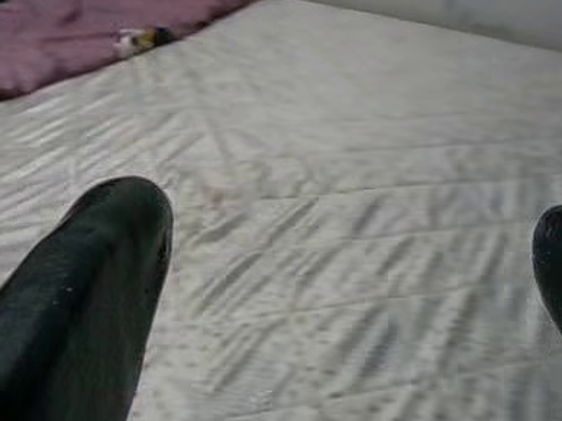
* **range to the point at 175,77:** 100.8cm
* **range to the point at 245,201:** 69.7cm
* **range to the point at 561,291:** 9.2cm
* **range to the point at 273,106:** 92.2cm
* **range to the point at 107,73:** 101.9cm
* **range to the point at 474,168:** 77.7cm
